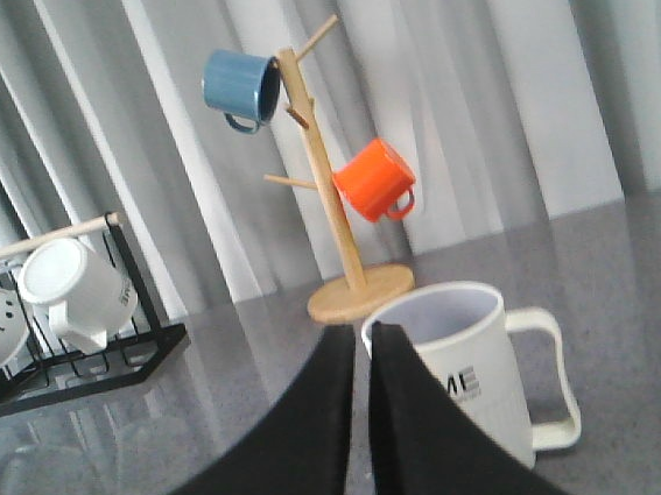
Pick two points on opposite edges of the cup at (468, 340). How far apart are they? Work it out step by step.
Actual size ≈ 12.2 cm
Edge pixels: (405, 295), (579, 419)
Size in pixels = sqrt((579 - 405)^2 + (419 - 295)^2) = 214 px
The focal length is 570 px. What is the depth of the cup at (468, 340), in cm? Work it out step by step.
Depth = focal length * actual size / size in pixels = 570 * 12.2 / 214 = 32.5 cm
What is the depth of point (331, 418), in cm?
7.8
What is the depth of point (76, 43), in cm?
78.1
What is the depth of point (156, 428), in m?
0.528
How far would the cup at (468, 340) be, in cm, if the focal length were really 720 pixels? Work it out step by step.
Depth = focal length * actual size / size in pixels = 720 * 12.2 / 214 = 41.0 cm
